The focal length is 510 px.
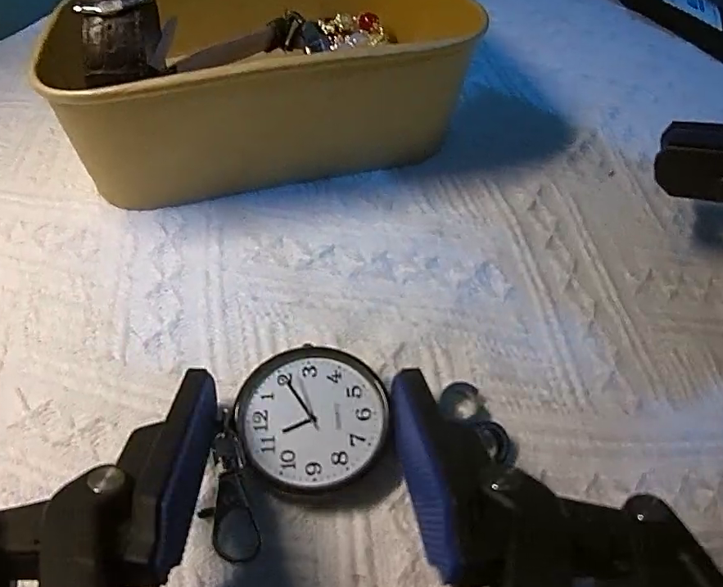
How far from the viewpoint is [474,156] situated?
0.199 metres

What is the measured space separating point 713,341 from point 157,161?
0.208 metres

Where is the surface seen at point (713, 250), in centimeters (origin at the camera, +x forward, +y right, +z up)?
(18.0, 15.5, 1.5)

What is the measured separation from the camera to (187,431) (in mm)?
93

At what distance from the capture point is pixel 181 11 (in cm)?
20.4

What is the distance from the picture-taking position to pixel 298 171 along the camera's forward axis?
0.579ft

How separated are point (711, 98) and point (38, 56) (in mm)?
377

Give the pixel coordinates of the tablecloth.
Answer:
[387,252]

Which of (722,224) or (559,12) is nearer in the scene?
(722,224)

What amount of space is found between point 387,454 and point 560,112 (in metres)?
0.187

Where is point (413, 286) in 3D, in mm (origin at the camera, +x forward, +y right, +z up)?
(159, 16, 2)

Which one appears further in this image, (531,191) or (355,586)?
(531,191)

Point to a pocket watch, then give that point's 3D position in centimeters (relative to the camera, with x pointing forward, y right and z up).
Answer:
(312,422), at (12.3, -1.2, -3.2)

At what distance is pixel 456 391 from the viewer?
139 mm

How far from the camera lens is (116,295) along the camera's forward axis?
14.8cm

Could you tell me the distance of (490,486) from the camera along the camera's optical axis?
0.269 feet

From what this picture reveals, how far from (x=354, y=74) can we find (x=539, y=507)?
127 millimetres

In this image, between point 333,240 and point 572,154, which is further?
point 572,154

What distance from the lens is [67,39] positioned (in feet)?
0.533

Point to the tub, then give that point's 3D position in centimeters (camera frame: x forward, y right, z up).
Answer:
(256, 72), at (13.0, -2.9, 6.2)
